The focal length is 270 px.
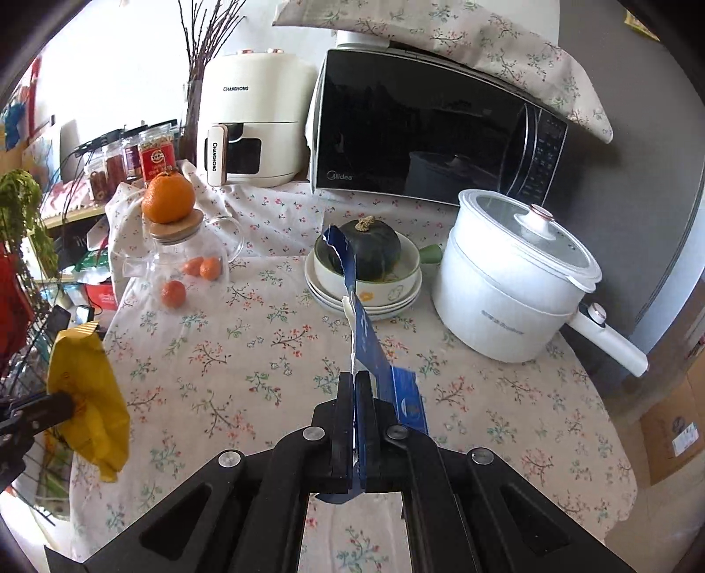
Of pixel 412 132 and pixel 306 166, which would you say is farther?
pixel 306 166

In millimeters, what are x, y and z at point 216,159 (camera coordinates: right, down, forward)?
(-241, -263, 376)

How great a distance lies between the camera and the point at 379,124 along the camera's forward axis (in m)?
0.341

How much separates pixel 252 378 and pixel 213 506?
0.867 feet

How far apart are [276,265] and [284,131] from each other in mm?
264

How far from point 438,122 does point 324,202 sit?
24.4 centimetres

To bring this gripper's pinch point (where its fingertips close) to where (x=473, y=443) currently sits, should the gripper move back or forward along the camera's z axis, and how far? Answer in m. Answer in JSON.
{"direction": "forward", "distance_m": 0.132}

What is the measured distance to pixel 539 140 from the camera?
0.330m

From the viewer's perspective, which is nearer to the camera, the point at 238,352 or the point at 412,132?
the point at 238,352

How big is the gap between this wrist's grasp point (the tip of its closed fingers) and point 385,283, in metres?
0.216

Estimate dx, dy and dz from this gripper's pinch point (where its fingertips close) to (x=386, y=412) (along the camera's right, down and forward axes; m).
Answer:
(0.011, 0.002, -0.032)

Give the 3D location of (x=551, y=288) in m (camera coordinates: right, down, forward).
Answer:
(0.219, -0.024, 0.243)

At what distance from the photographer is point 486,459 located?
6.4 cm

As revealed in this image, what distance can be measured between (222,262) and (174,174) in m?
0.168

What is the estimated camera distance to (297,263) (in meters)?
0.461

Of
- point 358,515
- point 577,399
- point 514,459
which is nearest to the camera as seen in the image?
point 358,515

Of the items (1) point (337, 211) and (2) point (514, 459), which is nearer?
(2) point (514, 459)

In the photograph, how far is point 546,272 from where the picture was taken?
0.234 m

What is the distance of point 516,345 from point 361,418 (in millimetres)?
306

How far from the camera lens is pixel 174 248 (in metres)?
0.302

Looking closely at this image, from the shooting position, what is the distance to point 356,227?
35.5 centimetres

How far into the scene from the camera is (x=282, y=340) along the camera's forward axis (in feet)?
1.117

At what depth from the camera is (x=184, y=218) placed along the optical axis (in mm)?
302

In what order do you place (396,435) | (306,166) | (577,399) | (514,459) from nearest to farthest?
(396,435), (514,459), (577,399), (306,166)

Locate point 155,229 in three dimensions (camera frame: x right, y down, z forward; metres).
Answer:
(-0.268, -0.109, 0.282)

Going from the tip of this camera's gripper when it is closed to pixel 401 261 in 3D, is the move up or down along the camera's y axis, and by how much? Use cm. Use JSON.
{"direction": "up", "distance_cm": 10.3}
